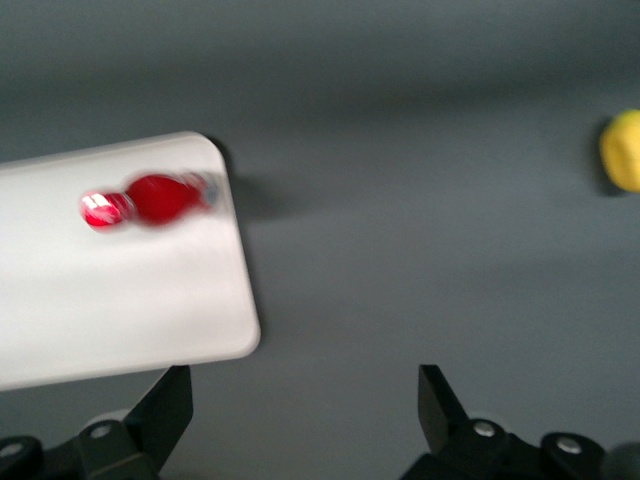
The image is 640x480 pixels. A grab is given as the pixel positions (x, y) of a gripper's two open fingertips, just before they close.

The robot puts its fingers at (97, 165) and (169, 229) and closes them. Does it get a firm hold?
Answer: Yes

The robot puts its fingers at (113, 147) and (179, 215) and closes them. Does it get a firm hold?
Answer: No

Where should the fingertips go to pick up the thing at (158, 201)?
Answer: [[130, 171], [148, 235]]

